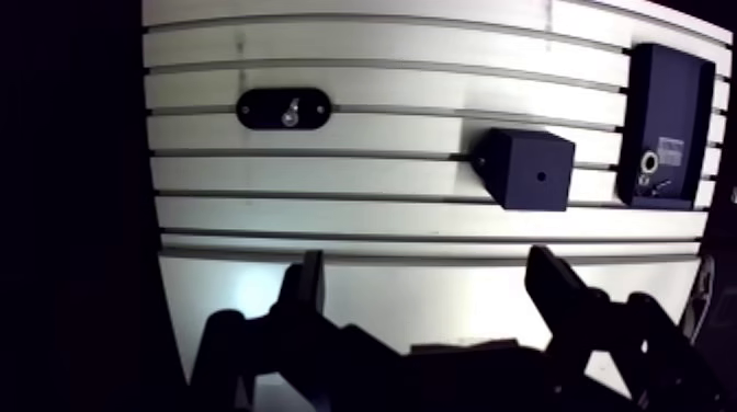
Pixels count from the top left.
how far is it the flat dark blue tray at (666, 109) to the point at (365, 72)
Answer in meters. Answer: Close to 0.396 meters.
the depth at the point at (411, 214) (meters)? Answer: The camera is 0.488 meters from the point at (411, 214).
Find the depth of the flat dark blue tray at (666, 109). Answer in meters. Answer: I'd estimate 0.426 meters.
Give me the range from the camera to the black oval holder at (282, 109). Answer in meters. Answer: 0.436 meters or so.
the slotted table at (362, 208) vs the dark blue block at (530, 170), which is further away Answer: The slotted table, by depth.
